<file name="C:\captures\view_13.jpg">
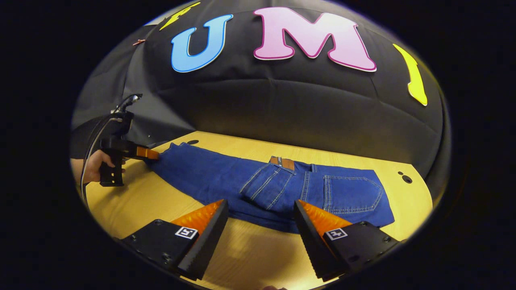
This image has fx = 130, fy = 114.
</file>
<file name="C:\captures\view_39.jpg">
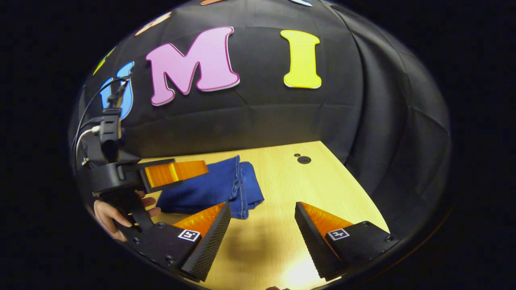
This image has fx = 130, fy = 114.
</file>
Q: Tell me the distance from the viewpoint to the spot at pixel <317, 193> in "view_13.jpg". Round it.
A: 8 in
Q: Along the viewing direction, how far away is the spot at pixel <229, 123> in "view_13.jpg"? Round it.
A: 20 in
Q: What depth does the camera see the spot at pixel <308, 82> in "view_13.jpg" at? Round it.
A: 12 in
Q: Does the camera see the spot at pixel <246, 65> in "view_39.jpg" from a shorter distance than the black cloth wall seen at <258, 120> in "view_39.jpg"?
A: yes
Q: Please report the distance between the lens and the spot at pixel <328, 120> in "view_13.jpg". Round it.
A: 14 in
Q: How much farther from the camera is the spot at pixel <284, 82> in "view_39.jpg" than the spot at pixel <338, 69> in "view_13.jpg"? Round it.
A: 6 in
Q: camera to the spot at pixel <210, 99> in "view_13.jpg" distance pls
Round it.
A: 18 in
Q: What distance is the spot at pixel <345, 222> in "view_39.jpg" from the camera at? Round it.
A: 3 in
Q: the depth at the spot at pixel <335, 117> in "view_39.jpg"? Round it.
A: 19 in
